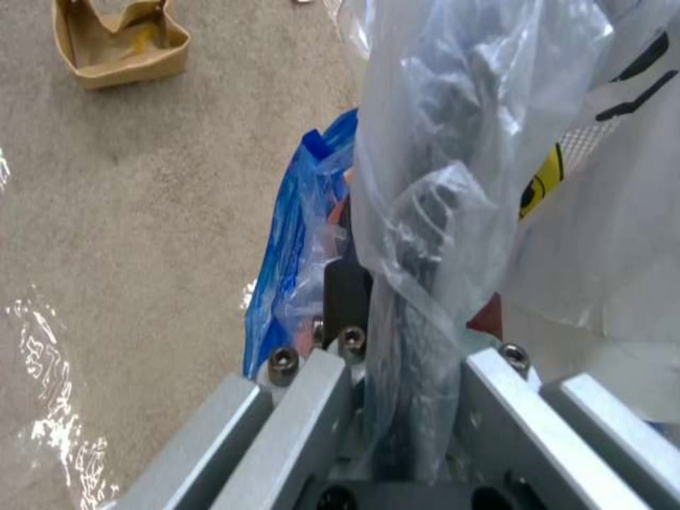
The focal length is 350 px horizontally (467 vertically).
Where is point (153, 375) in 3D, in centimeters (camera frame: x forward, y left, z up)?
(41.2, 22.2, -10.9)

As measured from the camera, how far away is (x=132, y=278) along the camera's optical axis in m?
0.426

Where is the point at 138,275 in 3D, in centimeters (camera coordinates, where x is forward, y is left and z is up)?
(42.9, 25.0, -2.0)

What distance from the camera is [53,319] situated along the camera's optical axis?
15.21 inches

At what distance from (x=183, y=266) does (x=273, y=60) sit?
293 millimetres

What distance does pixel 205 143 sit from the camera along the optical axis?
49.8 cm

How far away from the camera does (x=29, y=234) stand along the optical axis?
394 millimetres

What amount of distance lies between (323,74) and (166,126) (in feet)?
0.874

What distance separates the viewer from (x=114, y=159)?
44.6 cm

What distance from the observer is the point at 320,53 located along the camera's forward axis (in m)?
0.609

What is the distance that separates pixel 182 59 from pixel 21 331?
0.314 metres

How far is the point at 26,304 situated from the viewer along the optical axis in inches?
14.95

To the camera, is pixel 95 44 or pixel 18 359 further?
pixel 95 44

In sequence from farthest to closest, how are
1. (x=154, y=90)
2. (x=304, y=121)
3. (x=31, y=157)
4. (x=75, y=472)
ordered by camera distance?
(x=304, y=121)
(x=154, y=90)
(x=31, y=157)
(x=75, y=472)

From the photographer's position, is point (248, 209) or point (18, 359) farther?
point (248, 209)

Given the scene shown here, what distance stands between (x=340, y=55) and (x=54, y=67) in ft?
1.388

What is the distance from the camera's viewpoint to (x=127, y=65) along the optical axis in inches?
17.17

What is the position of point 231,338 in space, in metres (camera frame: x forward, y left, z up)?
(0.454, 0.141, -0.083)

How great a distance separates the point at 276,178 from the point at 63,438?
348 millimetres

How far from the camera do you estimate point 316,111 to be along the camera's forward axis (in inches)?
22.87

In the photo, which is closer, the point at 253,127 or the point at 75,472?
the point at 75,472

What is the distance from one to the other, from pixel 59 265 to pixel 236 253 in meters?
0.200

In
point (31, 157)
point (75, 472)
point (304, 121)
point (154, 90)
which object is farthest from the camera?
point (304, 121)
